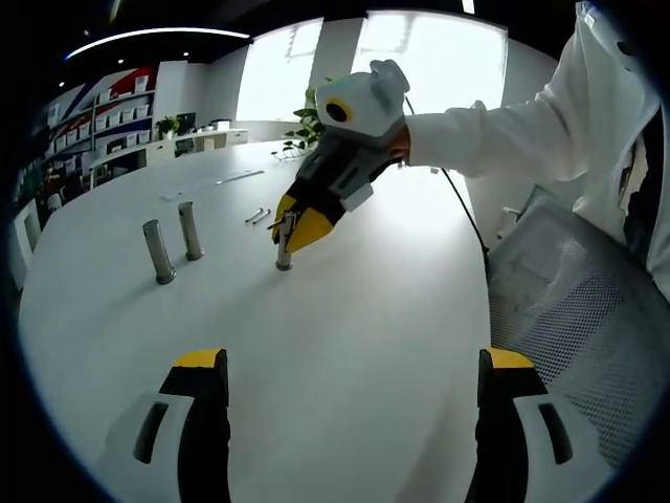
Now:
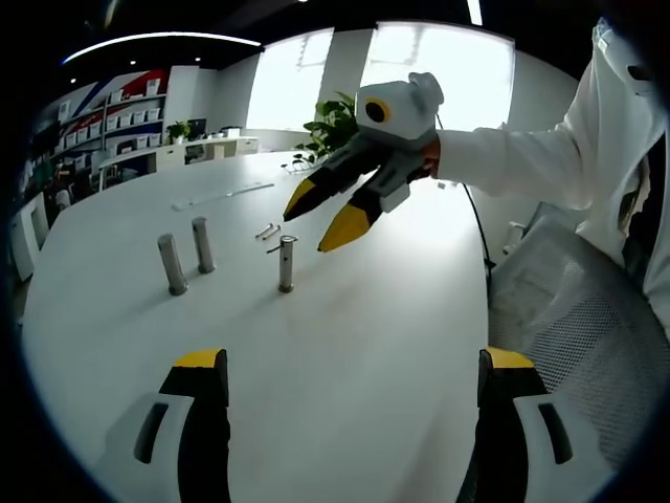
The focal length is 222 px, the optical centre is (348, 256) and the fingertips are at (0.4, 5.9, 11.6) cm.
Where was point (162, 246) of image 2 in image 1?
[147, 233]
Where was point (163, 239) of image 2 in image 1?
[148, 225]
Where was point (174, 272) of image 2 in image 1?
[160, 260]
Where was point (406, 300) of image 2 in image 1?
[403, 281]
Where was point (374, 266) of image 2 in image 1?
[367, 248]
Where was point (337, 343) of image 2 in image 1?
[335, 326]
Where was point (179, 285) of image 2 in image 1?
[166, 273]
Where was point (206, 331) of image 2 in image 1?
[197, 320]
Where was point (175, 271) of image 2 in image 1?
[161, 259]
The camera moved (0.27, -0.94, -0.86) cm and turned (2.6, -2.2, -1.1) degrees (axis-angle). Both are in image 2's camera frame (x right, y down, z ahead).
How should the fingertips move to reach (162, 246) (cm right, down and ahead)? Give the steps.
In image 1: (147, 233)
Lens distortion: too large to triangulate
Estimated depth ~ 16.1 cm
Right of the camera ~ -18.3 cm
Down from the camera ~ -0.9 cm
From the fingertips = (right, down, depth) - fingertips = (-18.3, -0.9, 16.1) - (0.4, 5.9, 11.6) = (-18.7, -6.8, 4.5) cm
Between the fingers? no
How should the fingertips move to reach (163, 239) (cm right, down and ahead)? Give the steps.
In image 1: (148, 225)
Lens distortion: too large to triangulate
Estimated depth ~ 16.4 cm
Right of the camera ~ -18.4 cm
Down from the camera ~ -1.7 cm
From the fingertips = (right, down, depth) - fingertips = (-18.4, -1.7, 16.4) - (0.4, 5.9, 11.6) = (-18.8, -7.6, 4.8) cm
Between the fingers? no
